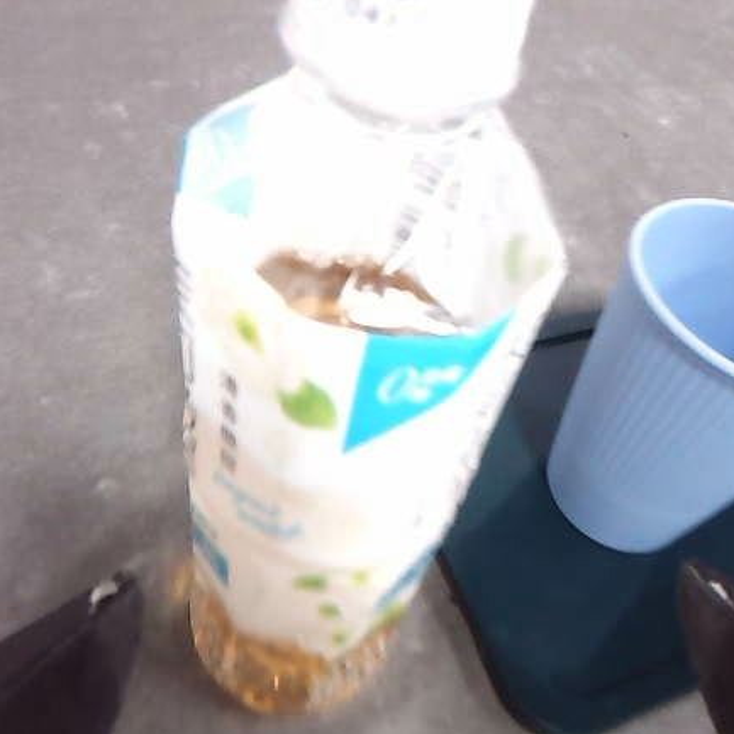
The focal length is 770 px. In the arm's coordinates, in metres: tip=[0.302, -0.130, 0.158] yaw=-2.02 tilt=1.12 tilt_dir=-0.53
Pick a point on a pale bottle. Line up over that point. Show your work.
Pale bottle: at (350, 422)
Going straight down, the gripper lands: below the image
Gap right in the image ≈ -0.014 m
Gap up in the image ≈ 0.017 m
Image right, in the arm's axes = (cos(yaw), sin(yaw)) = (cos(-2.02), sin(-2.02)) = (-0.434, -0.901)
Image up, in the arm's axes = (-sin(yaw), cos(yaw)) = (0.901, -0.434)
Move = gap right × image right + gap up × image up = -0.014 × (-0.434, -0.901) + 0.017 × (0.901, -0.434) = (0.021, 0.005) m
Target = tip + move = (0.302, -0.130) + (0.021, 0.005) = (0.323, -0.125) m
Distance to move = √(0.021² + 0.005²) = 0.022 m
Lined up to begin with (within 0.02 m)? 0.022 ≥ 0.02, so no
